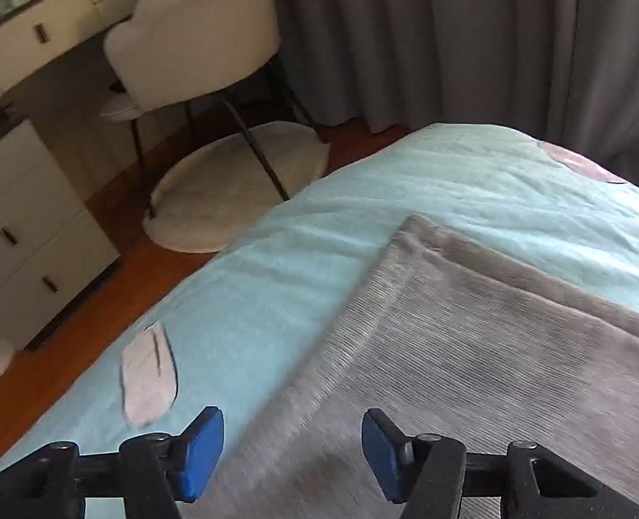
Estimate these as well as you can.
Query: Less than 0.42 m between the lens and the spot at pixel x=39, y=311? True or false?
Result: False
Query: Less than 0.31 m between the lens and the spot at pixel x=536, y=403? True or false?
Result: True
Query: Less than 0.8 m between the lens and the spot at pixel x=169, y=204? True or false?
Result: False
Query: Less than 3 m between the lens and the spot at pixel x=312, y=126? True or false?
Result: True
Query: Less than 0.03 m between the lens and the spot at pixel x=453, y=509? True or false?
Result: False
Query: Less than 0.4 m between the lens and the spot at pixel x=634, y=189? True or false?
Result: True
